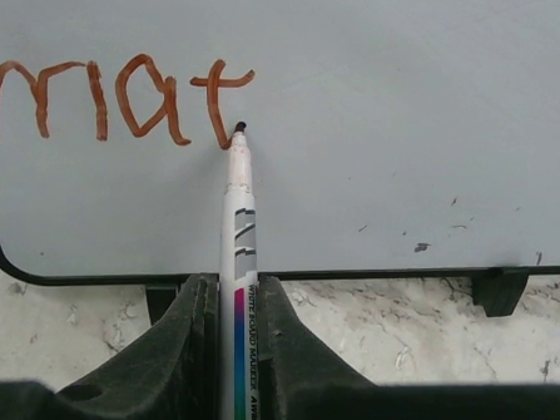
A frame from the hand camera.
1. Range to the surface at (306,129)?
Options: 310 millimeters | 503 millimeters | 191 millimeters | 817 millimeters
191 millimeters
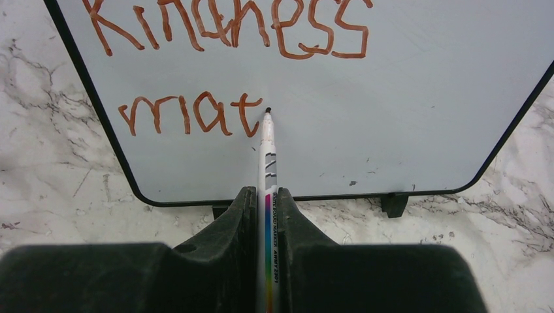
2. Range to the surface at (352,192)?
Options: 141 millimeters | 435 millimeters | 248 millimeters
248 millimeters
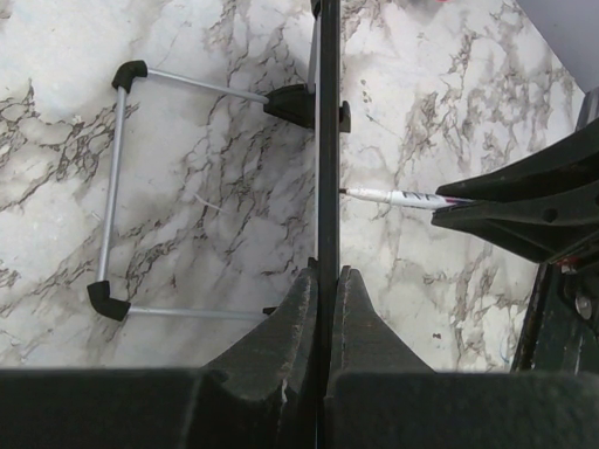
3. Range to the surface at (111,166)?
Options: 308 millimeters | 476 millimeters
308 millimeters
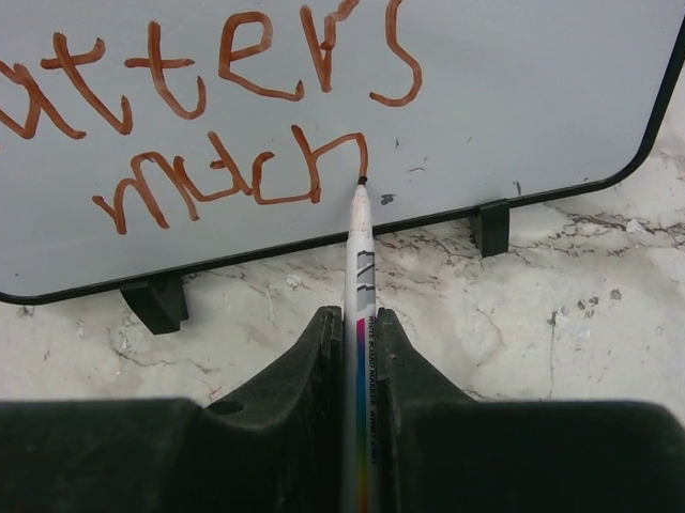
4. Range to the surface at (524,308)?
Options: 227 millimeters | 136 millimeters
227 millimeters
